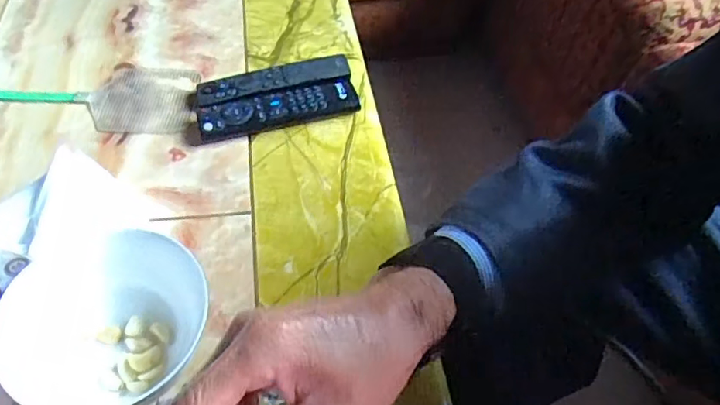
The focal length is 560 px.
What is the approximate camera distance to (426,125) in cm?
140.5

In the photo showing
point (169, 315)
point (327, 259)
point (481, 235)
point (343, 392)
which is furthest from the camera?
point (327, 259)

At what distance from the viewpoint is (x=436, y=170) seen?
1.441 m

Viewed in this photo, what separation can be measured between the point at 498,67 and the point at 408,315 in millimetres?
1094

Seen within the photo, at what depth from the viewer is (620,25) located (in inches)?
34.94

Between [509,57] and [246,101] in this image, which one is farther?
[509,57]

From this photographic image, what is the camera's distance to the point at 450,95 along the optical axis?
1.360 meters

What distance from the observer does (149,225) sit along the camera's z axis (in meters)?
0.470

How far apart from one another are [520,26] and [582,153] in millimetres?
918

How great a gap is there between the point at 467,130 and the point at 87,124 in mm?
993

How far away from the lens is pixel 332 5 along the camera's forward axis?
0.727 m

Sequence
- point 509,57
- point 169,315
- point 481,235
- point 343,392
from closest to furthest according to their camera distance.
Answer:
1. point 343,392
2. point 481,235
3. point 169,315
4. point 509,57

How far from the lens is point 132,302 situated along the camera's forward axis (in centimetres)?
39.2

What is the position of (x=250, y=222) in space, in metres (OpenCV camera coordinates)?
(-0.098, 0.018, 0.486)

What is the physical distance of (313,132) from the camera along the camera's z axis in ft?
1.853

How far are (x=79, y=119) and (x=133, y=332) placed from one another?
28.7 cm

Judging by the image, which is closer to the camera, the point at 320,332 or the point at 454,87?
the point at 320,332

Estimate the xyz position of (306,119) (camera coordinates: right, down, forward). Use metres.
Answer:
(-0.057, -0.082, 0.567)

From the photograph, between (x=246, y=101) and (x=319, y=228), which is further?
(x=246, y=101)

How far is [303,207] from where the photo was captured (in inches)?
19.77

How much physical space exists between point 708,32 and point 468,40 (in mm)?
502

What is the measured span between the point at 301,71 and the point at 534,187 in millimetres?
332

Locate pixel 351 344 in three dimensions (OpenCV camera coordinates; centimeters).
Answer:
(-0.5, 6.7, 25.9)
